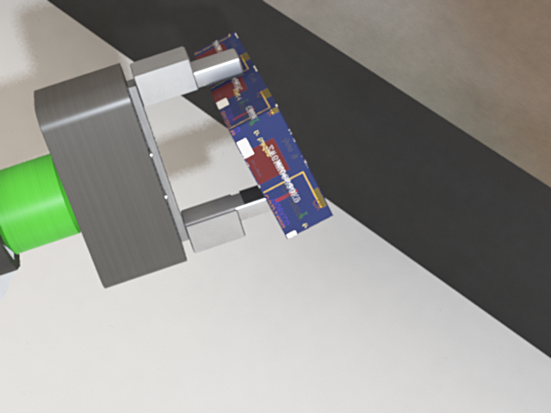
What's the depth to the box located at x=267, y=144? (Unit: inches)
About 29.7 inches

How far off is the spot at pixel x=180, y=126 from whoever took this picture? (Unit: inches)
About 47.7 inches

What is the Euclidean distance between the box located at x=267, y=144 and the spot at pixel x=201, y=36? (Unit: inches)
About 14.6 inches

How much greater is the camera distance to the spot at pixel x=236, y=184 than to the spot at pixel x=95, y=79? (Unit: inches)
About 14.9 inches

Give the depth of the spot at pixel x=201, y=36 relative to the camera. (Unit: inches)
About 43.3 inches

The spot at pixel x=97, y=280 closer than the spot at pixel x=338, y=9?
Yes

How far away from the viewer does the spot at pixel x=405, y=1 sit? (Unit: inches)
About 88.7 inches

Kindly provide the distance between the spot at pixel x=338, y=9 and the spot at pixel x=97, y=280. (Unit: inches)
About 49.0 inches

